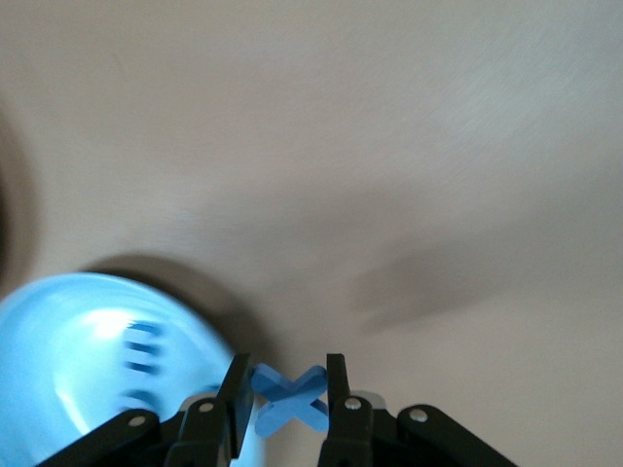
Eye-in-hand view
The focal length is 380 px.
- Is distance camera to the blue X-shaped letter at (x=287, y=398) smaller than 10 centimeters?
- no
- The spot at pixel (x=384, y=167) vs the spot at pixel (x=69, y=321), which is nearer the lens?
- the spot at pixel (x=384, y=167)
- Compute the depth of the spot at pixel (x=211, y=172) in camera coordinates. (in cm)
- 22.4 centimeters
- Which sits closer to the camera, the spot at pixel (x=430, y=227) or the spot at pixel (x=239, y=404), in this frame?
- the spot at pixel (x=239, y=404)
